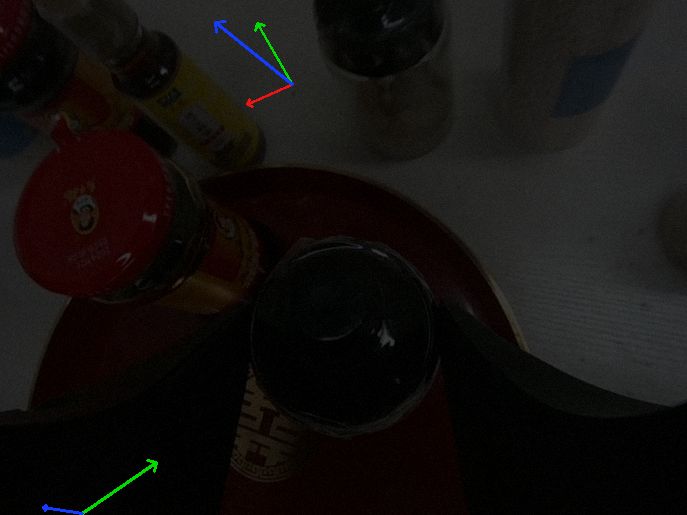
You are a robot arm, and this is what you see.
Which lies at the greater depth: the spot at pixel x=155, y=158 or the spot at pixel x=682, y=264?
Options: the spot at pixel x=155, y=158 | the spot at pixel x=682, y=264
the spot at pixel x=682, y=264
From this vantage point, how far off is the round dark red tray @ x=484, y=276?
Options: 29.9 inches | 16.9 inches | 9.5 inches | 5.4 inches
9.5 inches
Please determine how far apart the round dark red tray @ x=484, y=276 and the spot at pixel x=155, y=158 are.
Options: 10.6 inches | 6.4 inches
6.4 inches
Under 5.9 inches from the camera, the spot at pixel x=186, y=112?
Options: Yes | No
No
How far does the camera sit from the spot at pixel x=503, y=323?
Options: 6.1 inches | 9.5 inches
9.5 inches
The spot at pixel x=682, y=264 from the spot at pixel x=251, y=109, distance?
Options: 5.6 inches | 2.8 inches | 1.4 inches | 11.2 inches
11.2 inches
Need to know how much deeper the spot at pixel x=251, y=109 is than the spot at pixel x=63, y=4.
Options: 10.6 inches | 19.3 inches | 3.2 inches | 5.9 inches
5.9 inches
